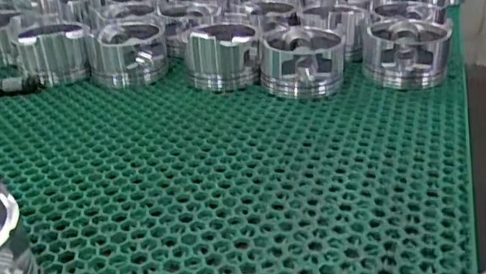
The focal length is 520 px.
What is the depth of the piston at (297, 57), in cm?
49.3
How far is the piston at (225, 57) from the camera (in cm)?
51.9
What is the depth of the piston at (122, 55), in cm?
54.1
